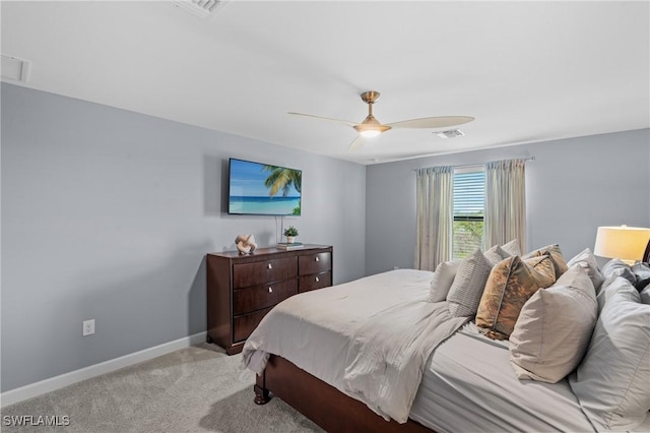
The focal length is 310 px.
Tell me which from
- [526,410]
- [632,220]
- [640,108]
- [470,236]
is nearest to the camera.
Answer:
[526,410]

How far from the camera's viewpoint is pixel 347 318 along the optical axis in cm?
189

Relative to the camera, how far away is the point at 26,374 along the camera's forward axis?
7.61 ft

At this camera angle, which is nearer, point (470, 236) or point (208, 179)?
point (208, 179)

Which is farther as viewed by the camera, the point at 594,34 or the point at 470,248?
the point at 470,248

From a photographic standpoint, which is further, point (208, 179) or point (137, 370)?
point (208, 179)

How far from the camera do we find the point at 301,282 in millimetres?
3729

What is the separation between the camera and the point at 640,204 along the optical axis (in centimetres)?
327

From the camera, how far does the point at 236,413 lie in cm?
213

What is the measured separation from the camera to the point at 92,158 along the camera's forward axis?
2641 mm

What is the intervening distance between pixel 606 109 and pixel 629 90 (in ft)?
1.43

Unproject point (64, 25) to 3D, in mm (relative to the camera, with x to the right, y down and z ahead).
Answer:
(-1369, -1001, 1618)

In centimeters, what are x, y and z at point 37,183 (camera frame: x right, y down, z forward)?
(-222, -25, 237)

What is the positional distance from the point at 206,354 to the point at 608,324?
10.1 feet

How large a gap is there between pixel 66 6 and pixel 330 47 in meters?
1.30

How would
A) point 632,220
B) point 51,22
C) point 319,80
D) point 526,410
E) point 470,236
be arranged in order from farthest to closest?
point 470,236 → point 632,220 → point 319,80 → point 51,22 → point 526,410

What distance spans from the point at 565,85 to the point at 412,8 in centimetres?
159

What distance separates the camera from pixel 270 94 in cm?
246

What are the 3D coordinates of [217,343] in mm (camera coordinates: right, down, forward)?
(-1127, 1329, 3236)

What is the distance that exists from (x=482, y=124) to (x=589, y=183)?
155 cm

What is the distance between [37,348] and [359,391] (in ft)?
8.26

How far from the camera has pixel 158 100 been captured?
8.55 feet

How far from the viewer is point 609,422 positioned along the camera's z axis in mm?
1047
